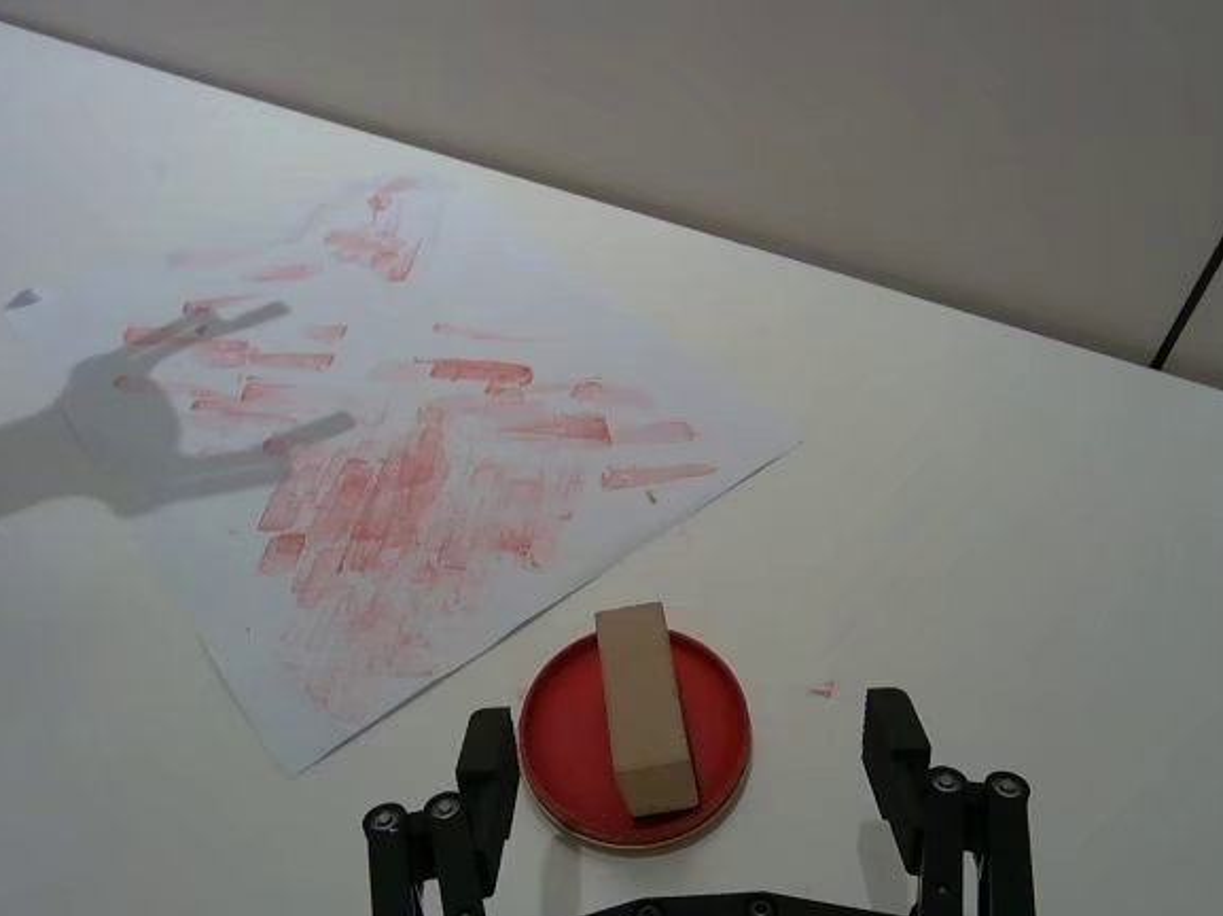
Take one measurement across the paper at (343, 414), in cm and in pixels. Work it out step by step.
Physical size ≈ 21.3 cm
Edges: (147, 542), (563, 272)
Size in the image = √((563 - 147)² + (542 - 272)²) = 496 px
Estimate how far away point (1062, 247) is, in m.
0.35
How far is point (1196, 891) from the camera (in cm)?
21.8
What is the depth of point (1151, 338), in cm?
35.9
